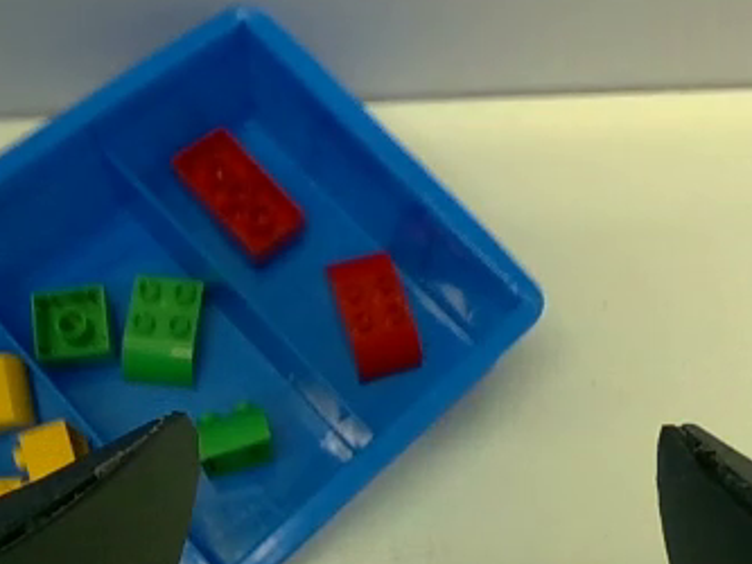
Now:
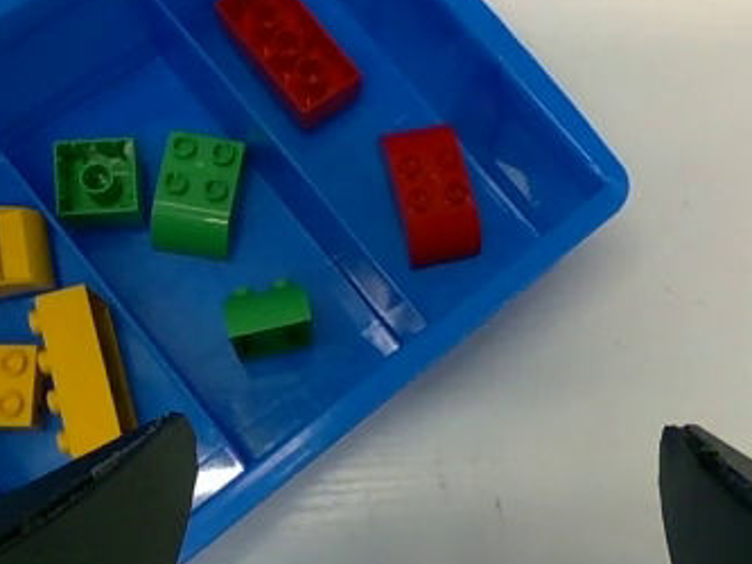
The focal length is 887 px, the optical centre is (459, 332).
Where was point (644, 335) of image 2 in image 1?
[575, 426]
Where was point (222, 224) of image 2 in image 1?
[186, 356]
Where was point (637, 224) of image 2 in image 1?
[563, 327]
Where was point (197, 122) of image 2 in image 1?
[160, 267]
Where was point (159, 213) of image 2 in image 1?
[129, 350]
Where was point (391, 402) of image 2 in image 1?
[350, 506]
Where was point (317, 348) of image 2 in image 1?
[278, 461]
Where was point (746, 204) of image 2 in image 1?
[657, 301]
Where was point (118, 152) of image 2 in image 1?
[90, 298]
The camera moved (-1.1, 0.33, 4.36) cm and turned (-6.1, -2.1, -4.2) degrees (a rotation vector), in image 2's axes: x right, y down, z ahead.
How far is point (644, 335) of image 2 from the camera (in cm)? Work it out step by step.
Match in image 1: (575, 426)
Lens distortion: small
Without the rotation = (575, 426) rotated by (6.1, 2.1, 4.2) degrees = (604, 341)
Disparity in x = 604 - 644 = -40 px
Pixels from centre = 604 - 459 = 145 px
Depth = (focal length * move right - pixels from centre * move ahead) / disparity = (887 * (-1.1) - 145 * 4.36) / (-40) = (-975.7 - 632.2) / (-40) = -1607.9 / (-40) = 40.2 cm
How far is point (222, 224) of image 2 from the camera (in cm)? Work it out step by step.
Match in image 1: (186, 356)
Lens distortion: small
Without the rotation = (186, 356) rotated by (6.1, 2.1, 4.2) degrees = (223, 243)
Disparity in y = 243 - 224 = 19 px
Pixels from centre = 243 - 332 = -89 px
Depth = (focal length * move down - pixels from centre * move ahead) / disparity = (887 * 0.33 - (-89) * 4.36) / 19 = (292.71 - (-388.04)) / 19 = 680.75 / 19 = 35.8 cm
